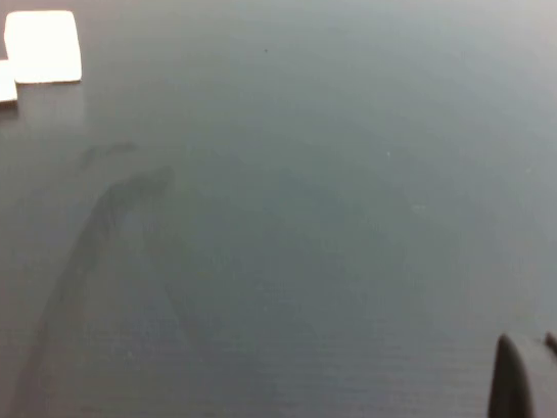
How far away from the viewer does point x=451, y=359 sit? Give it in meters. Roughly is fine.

I'd estimate 0.20 meters.

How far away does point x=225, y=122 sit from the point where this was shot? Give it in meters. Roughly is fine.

Roughly 0.29 meters.

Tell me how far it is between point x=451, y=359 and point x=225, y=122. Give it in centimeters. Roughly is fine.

Around 15 centimeters.

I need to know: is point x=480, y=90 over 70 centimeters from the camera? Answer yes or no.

No.

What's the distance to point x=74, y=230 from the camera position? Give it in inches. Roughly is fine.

Around 9 inches.

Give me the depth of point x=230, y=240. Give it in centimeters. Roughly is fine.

Close to 23 centimeters.

